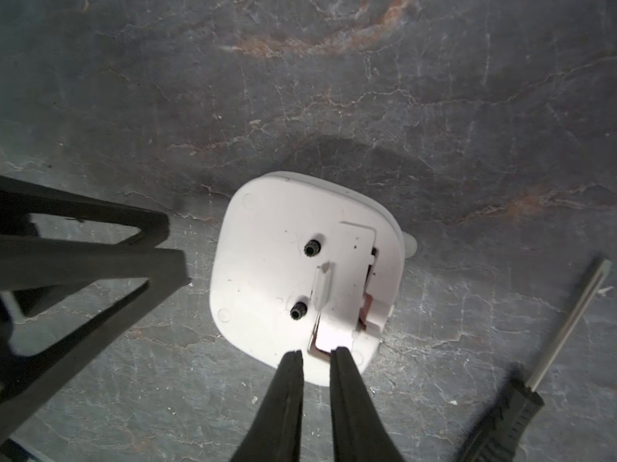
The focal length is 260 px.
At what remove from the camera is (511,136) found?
0.124 meters

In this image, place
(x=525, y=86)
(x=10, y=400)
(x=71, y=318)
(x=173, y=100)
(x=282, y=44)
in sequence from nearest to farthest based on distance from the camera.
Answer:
(x=10, y=400) → (x=525, y=86) → (x=282, y=44) → (x=173, y=100) → (x=71, y=318)

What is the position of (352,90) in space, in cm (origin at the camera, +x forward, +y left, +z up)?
(14.0, -2.4, 7.2)

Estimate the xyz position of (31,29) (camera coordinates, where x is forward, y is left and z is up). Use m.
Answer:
(0.188, 0.199, 0.136)

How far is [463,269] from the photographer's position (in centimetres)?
13.9

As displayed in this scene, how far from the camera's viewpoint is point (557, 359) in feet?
0.442

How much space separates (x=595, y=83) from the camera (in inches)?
4.43

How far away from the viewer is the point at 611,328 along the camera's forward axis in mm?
126

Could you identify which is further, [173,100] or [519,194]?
[173,100]

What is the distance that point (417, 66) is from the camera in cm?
13.0

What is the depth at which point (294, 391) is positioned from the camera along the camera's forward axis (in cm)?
7.7

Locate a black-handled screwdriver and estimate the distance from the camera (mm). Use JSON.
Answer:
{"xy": [521, 399], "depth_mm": 133}

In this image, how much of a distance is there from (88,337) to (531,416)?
208 millimetres

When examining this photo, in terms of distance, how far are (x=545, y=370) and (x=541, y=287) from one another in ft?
0.145

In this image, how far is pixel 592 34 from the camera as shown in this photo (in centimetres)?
11.0

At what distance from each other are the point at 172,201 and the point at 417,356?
0.183m

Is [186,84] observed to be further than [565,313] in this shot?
Yes

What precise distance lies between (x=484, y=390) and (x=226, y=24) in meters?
0.249
